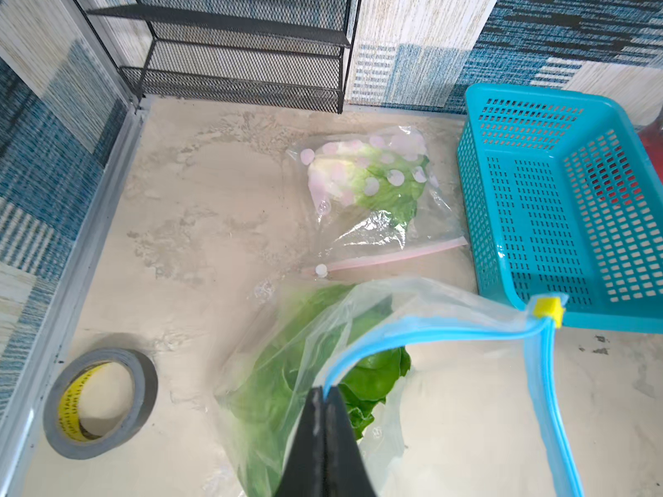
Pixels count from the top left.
Question: How far from the camera would you say the point at (460, 464) is?
A: 40.4 inches
B: 23.6 inches
C: 69.3 inches
D: 13.7 inches
Answer: D

Question: From where this photo was taken, how far away is the blue basket at (637, 322)?
A: 12.8 inches
B: 23.3 inches
Answer: A

Question: need distance the point at (519, 116) to the blue basket at (637, 322)
A: 13.1 inches
B: 8.5 inches
Answer: A

Question: Check whether the distance from the camera to the pink-dotted bag at (370, 180) exceeds 40 inches.
A: Yes
B: No
Answer: B

Question: Work out how far the point at (85, 21) is from the camera's viewpoint.
A: 33.2 inches
B: 16.0 inches
C: 7.7 inches
D: 69.1 inches
Answer: B

Question: Would you say the point at (143, 392) is behind the point at (322, 479), depth-wise, from the camera's view?
A: Yes
B: No
Answer: A

Question: Please report the distance between the lens and the point at (302, 26).
A: 37.1 inches
B: 25.1 inches
C: 17.0 inches
D: 11.5 inches
Answer: C

Question: distance camera the point at (27, 230)
A: 25.3 inches
B: 14.6 inches
Answer: B

